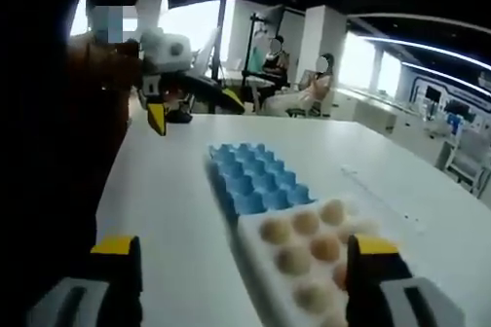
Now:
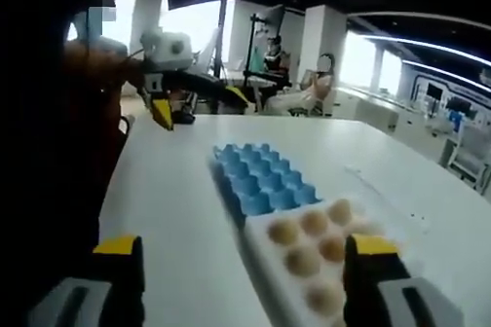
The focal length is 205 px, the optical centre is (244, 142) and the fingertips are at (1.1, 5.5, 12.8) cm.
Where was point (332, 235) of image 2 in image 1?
[324, 234]
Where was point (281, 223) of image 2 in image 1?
[272, 222]
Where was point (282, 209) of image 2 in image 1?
[275, 209]
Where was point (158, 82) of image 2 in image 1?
[155, 84]
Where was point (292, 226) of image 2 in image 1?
[284, 226]
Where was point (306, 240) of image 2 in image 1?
[297, 240]
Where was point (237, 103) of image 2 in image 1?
[232, 104]
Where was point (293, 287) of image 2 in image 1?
[283, 286]
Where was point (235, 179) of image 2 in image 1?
[229, 179]
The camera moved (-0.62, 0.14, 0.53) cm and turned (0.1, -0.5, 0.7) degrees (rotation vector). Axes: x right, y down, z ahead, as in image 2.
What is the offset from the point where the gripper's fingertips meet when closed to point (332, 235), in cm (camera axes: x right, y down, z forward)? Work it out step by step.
In image 1: (324, 234)
Lens distortion: too large to triangulate
Depth by eye ≈ 23.5 cm
Right of the camera ≈ 11.8 cm
Down from the camera ≈ 12.3 cm
Offset = (right, down, depth) - fingertips = (11.8, 12.3, 23.5) - (1.1, 5.5, 12.8) = (10.7, 6.8, 10.7) cm
Between the fingers? no
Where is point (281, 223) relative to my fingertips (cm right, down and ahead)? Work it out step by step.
In image 1: (272, 222)
Lens distortion: small
With the camera's turn undone = (272, 222) rotated by (-0.1, 0.5, -0.7) degrees = (275, 222)
Shift in x = 275 - 281 = -6 px, too small to triangulate
Depth by eye ≈ 25.3 cm
Right of the camera ≈ 4.8 cm
Down from the camera ≈ 10.7 cm
Offset = (right, down, depth) - fingertips = (4.8, 10.7, 25.3) - (1.1, 5.5, 12.8) = (3.7, 5.2, 12.5) cm
Between the fingers? no
